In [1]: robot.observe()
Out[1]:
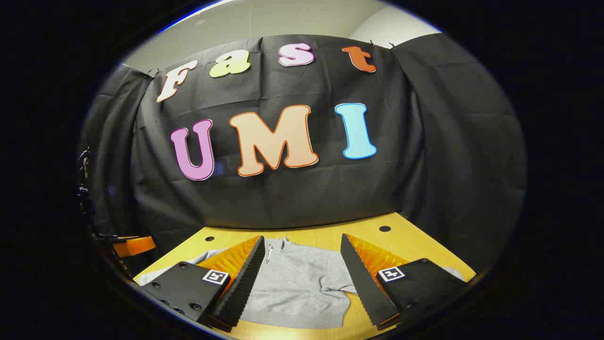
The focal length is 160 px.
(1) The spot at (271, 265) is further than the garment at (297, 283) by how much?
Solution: 10.8 centimeters.
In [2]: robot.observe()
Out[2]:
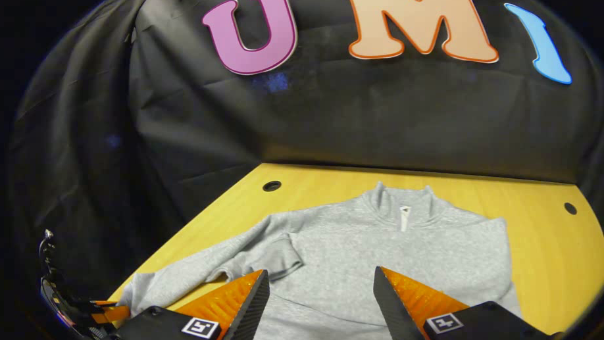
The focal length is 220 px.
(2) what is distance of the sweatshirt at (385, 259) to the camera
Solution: 29.4 centimeters.
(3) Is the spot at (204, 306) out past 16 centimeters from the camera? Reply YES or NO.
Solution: NO.
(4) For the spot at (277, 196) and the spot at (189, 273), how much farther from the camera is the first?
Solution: 23.4 centimeters.
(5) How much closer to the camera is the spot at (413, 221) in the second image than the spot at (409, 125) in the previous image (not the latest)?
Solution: 34.5 centimeters.
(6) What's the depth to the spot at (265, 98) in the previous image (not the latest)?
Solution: 61.6 centimeters.
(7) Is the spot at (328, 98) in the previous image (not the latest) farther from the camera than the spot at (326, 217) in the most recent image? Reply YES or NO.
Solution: YES.
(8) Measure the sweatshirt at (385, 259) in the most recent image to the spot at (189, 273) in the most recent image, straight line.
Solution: 35.1 centimeters.
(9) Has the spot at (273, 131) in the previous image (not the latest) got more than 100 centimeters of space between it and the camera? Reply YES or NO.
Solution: NO.
